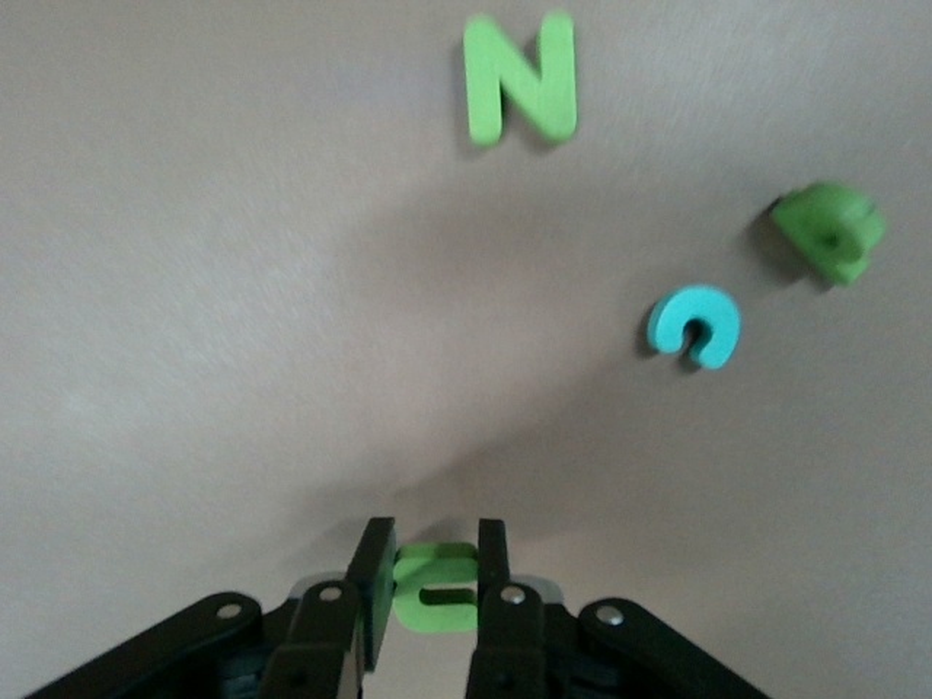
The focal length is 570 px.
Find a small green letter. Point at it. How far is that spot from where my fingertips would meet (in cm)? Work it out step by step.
Where the fingertips would meet: at (435, 569), depth ≈ 16.4 cm
Small green letter: at (497, 66), depth ≈ 15.0 cm
Ahead = object depth − fingertip depth = 15.0 − 16.4 = -1.4 cm
Right of the fingertips ≈ 1.7 cm
Down from the fingertips ≈ -13.9 cm
Distance = √(ahead² + right² + down²) = √((-1.4)² + 1.7² + (-13.9)²) = 14.1 cm
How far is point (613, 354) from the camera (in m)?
0.17
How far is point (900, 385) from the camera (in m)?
0.18
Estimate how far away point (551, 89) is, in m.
0.15
